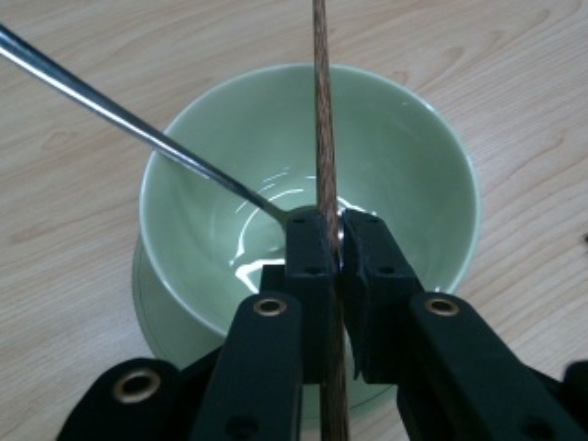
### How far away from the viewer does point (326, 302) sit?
8.1 cm

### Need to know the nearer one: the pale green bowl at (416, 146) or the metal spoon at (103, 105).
The metal spoon

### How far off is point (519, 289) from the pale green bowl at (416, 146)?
9.3 cm

